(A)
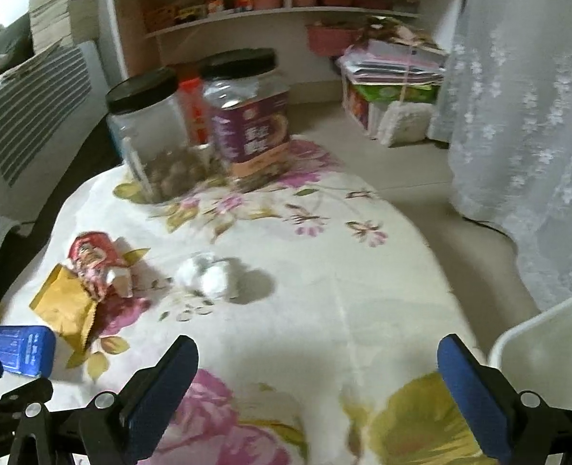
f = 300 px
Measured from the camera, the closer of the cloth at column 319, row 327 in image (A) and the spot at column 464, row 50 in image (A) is the cloth at column 319, row 327 in image (A).
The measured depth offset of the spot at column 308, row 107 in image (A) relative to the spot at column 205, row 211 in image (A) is 831 mm.
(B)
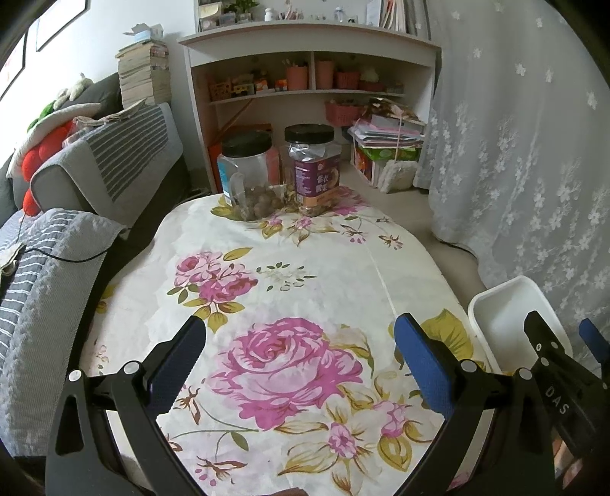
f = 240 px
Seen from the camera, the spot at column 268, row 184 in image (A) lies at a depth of 381 mm.
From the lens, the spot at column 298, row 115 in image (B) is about 1116 mm away.
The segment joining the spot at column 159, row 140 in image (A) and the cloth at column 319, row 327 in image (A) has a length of 277 mm.
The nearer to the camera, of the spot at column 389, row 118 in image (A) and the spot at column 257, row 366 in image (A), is the spot at column 257, row 366 in image (A).
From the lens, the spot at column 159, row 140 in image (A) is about 323 mm away.
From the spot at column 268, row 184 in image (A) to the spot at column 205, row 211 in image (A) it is 89 mm.
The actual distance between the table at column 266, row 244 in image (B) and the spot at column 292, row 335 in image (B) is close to 176 mm.
